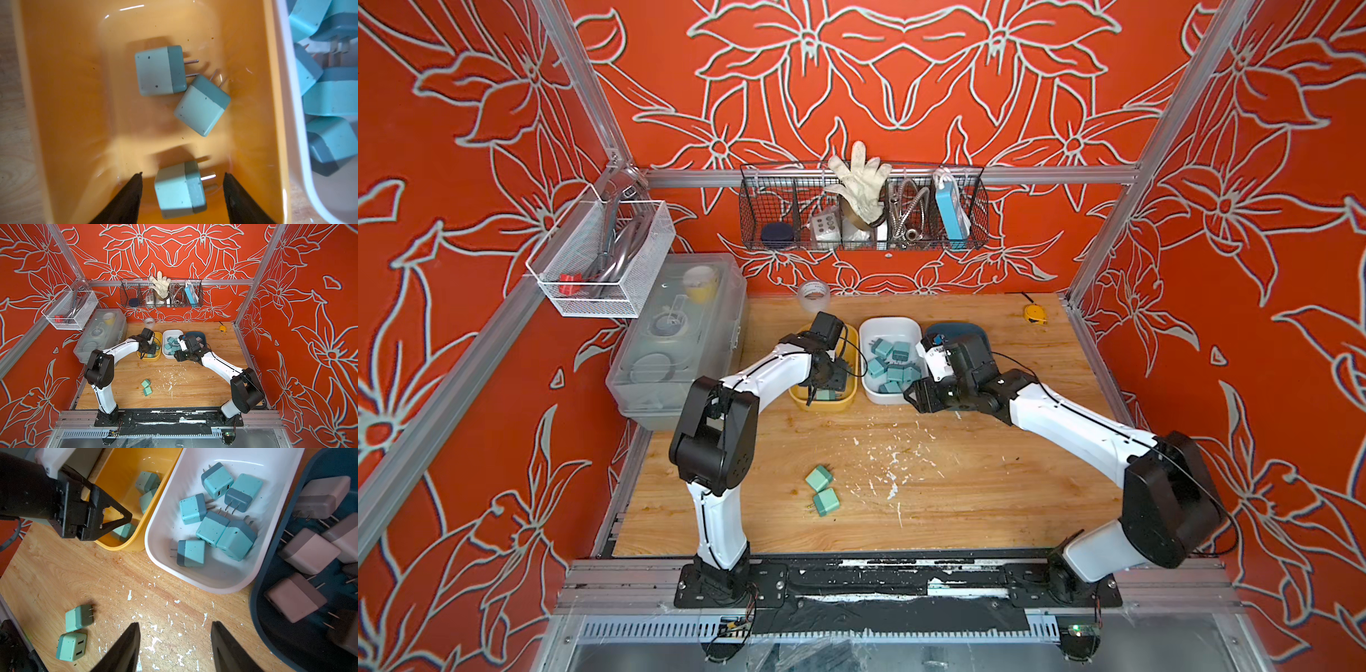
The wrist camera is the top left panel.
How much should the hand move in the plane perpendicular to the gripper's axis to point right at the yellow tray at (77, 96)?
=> left 9.0 cm, then up 4.7 cm
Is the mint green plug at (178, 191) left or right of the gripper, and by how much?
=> left 0.3 cm
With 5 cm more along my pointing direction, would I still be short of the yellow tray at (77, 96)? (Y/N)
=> N
